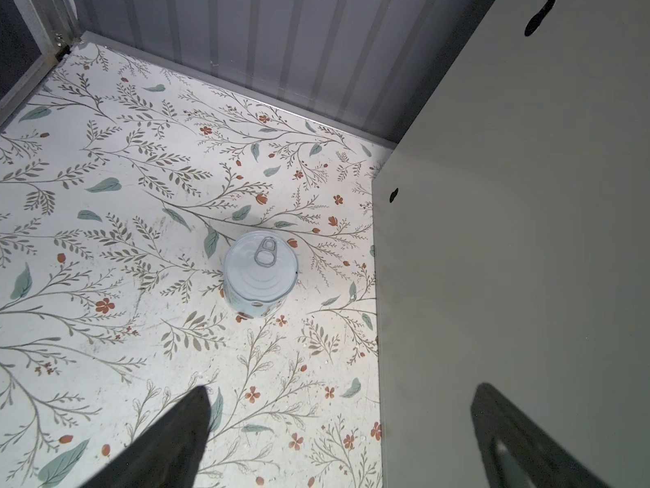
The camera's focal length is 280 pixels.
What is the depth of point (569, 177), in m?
0.167
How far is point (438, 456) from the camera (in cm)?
22.8
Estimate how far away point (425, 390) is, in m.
0.256
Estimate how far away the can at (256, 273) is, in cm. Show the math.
Actual span ≈ 7.4 cm
Edges: (229, 249), (285, 299)
Span in the image = √((285 - 229)² + (299 - 249)²) = 75 px
Distance from the camera = focal length × actual span / span in the image = 280 × 7.4 / 75 = 27.6 cm
